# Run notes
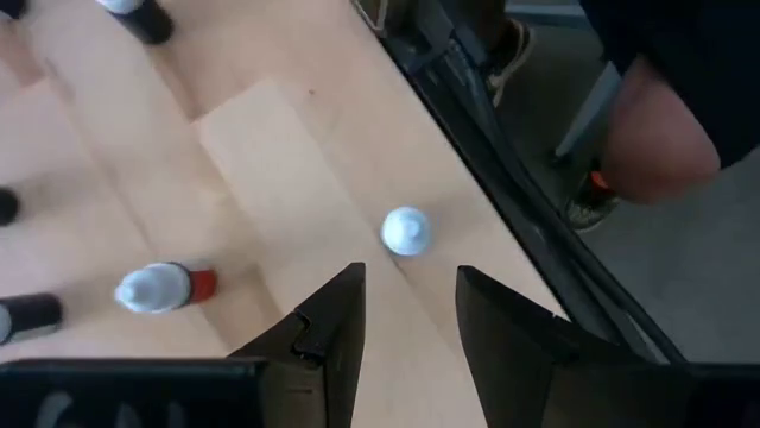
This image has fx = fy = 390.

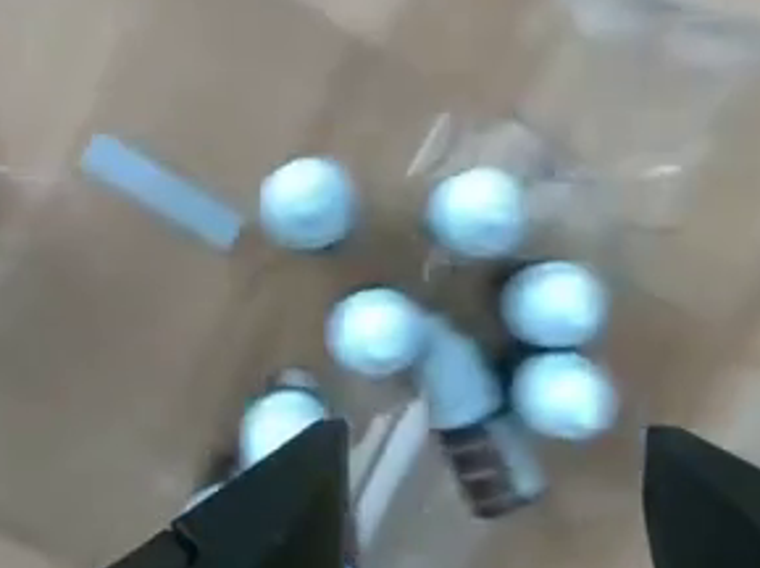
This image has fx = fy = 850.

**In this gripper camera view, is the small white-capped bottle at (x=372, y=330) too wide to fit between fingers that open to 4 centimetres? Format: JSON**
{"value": false}

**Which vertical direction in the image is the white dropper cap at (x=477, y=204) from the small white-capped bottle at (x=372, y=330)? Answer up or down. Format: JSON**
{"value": "up"}

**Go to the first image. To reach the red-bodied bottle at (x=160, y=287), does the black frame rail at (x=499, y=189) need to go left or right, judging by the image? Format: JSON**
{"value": "left"}

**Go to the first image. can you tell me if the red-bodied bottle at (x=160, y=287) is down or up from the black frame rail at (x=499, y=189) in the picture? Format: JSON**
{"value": "down"}

